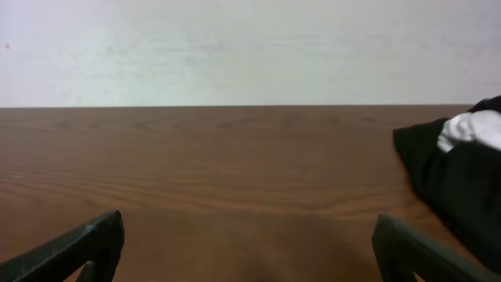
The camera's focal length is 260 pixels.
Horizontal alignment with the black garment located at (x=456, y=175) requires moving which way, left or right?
right
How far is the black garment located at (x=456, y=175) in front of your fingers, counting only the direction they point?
around 199 millimeters
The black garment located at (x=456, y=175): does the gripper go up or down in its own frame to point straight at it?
down
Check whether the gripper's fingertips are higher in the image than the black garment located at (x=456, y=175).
no
